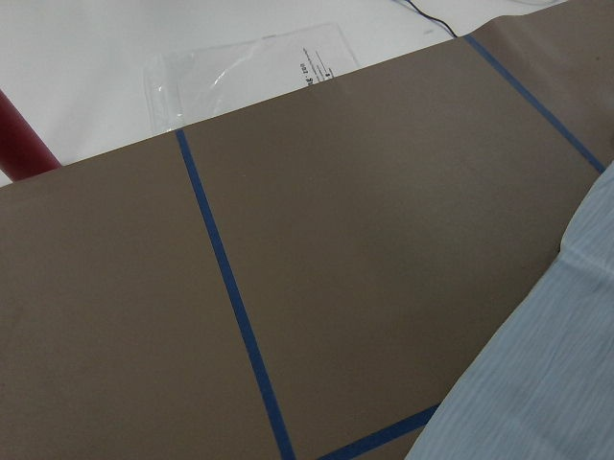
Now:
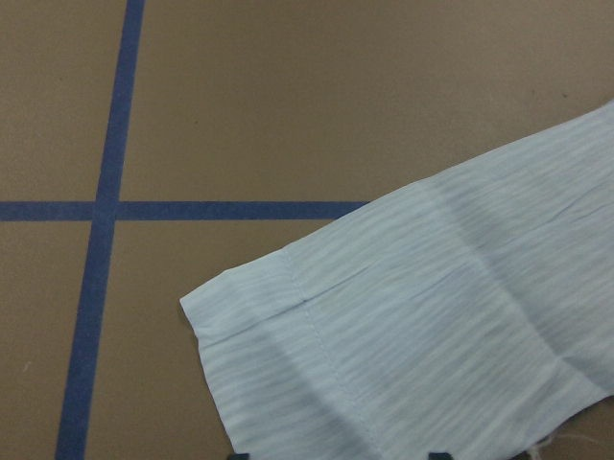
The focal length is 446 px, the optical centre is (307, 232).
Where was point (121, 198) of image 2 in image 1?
out of view
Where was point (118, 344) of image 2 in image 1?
out of view
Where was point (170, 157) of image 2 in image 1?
[315, 424]
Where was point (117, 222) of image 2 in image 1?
out of view
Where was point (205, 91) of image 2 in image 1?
[313, 366]
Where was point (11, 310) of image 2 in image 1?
out of view
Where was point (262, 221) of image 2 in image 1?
[386, 447]
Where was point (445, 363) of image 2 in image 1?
out of view
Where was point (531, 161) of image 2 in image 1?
[521, 332]
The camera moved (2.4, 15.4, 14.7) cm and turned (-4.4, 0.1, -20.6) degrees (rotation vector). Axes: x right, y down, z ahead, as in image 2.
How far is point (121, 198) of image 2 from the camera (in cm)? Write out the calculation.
Same point in image 1: out of view, so can't triangulate
Depth ≈ 20.4 cm
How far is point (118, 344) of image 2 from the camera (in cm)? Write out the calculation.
Same point in image 1: out of view, so can't triangulate
Depth ≈ 17.6 cm
